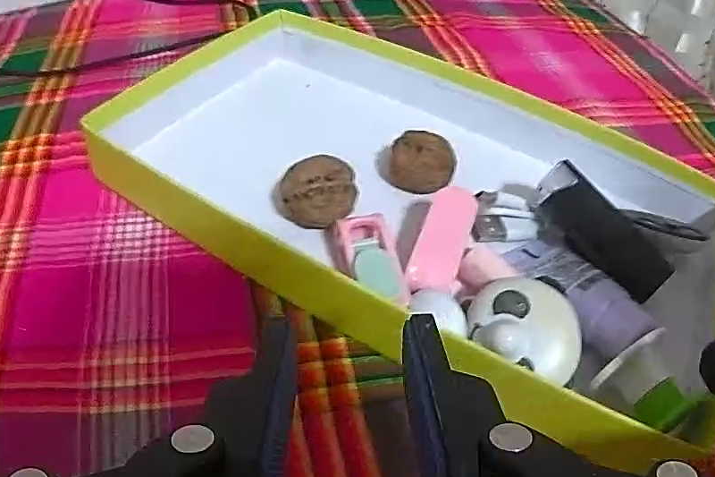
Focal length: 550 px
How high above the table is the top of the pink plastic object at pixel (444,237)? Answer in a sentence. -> Its top is 0.029 m up.
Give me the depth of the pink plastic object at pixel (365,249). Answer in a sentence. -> I'd say 0.200 m.
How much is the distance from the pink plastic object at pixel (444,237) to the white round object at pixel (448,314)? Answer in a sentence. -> That's roughly 0.034 m.
